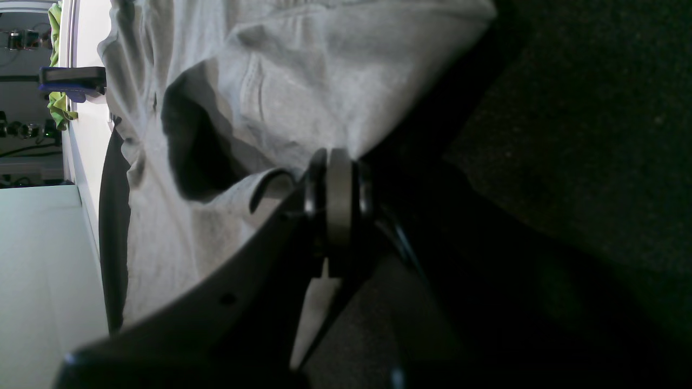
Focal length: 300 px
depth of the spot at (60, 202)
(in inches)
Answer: 34
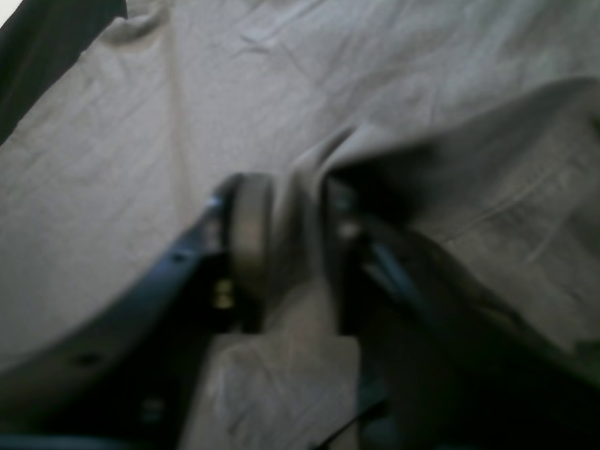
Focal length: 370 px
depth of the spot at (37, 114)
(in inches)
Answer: 15
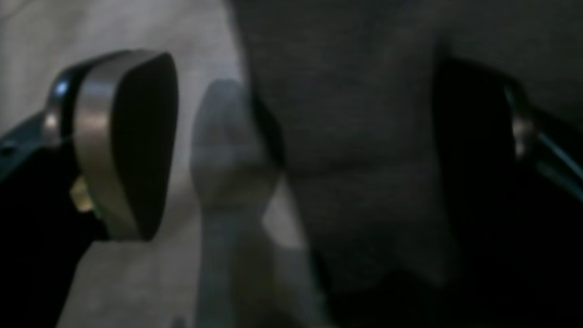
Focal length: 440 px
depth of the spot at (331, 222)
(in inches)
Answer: 5
